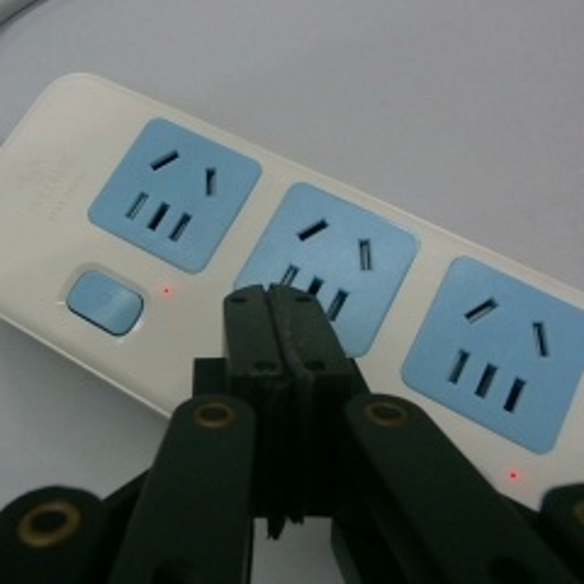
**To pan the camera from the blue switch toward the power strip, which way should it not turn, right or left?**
left

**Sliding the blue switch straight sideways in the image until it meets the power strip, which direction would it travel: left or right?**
right

